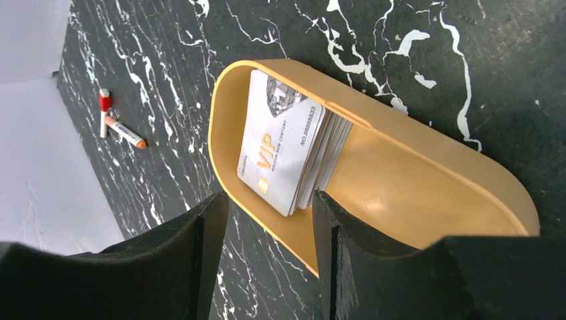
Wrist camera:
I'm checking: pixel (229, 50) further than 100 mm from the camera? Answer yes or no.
yes
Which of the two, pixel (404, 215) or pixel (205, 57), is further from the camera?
It would be pixel (205, 57).
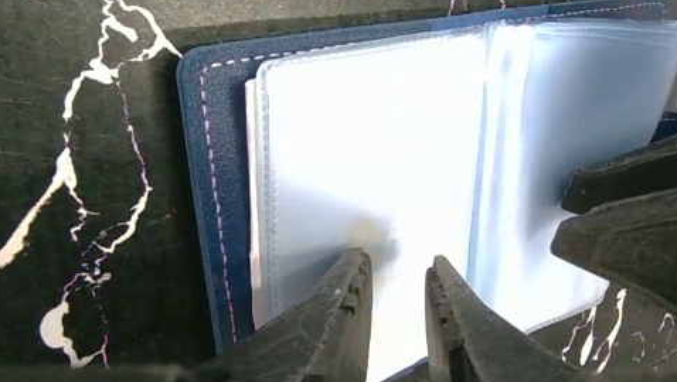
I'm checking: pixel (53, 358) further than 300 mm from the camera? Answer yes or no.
no
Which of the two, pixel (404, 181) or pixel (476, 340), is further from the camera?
It would be pixel (404, 181).
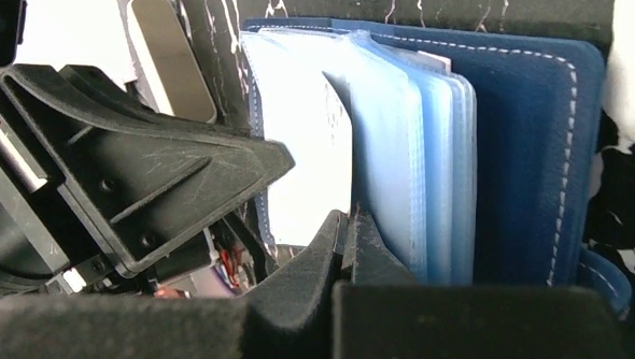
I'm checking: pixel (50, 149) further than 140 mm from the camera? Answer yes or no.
yes
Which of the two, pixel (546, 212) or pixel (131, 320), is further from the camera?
It would be pixel (546, 212).
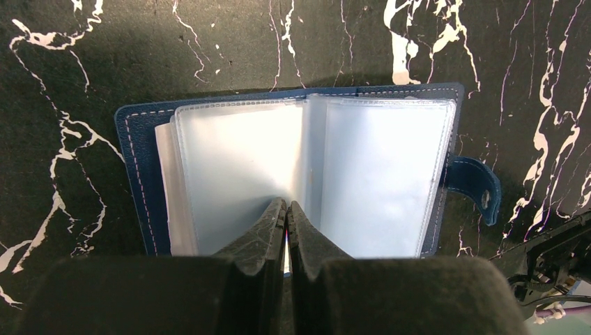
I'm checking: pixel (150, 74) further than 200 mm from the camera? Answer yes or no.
no
